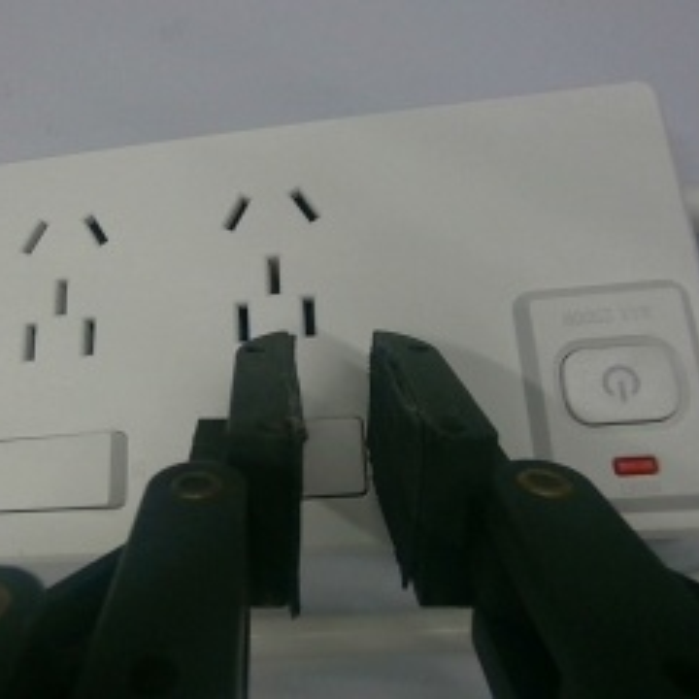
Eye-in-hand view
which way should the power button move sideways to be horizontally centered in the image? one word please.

left

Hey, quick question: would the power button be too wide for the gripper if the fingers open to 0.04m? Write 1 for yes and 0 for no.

0

